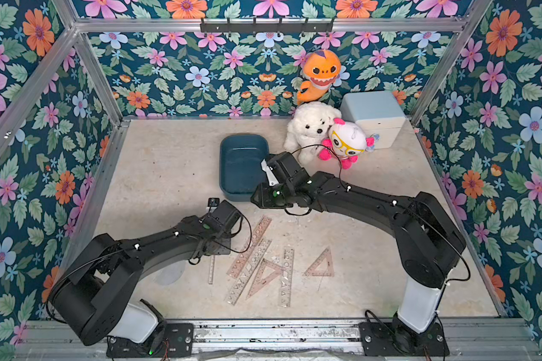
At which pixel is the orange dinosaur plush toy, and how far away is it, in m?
(322, 67), 0.983 m
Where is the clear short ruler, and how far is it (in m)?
(287, 264), 0.873 m
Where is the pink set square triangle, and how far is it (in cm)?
(268, 271), 86.1 cm
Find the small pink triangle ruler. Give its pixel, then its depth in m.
(323, 266), 0.873 m
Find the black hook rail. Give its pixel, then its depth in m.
(228, 27), 0.935 m
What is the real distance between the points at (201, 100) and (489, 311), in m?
1.08
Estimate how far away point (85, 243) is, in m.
0.93
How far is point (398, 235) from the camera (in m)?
0.49
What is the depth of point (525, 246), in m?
0.78
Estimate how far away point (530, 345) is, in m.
0.76
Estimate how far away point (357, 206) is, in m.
0.58
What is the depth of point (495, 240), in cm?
87.8
